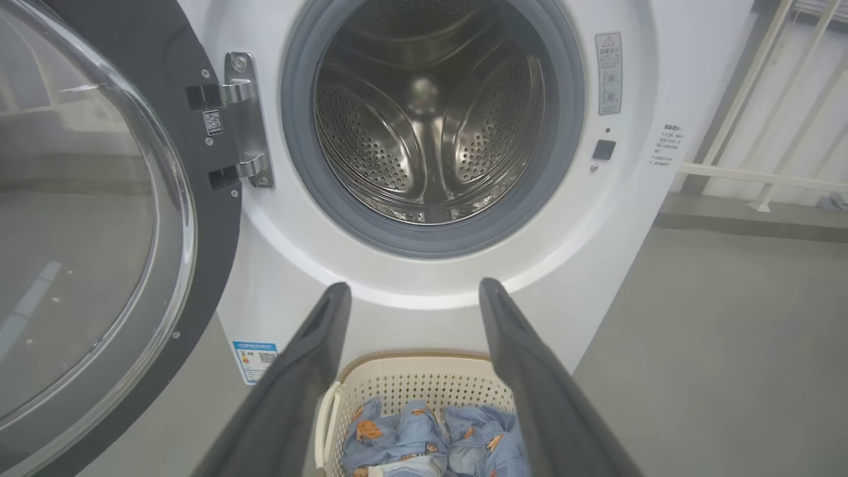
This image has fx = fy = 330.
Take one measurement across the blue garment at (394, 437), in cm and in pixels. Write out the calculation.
True span ≈ 13.5 cm
Endpoints: (347, 435), (444, 440)
Span in the image = √((444 − 347)² + (440 − 435)²) = 97 px
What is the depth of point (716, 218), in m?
1.247
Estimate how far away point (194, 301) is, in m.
0.309
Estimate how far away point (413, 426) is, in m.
0.421
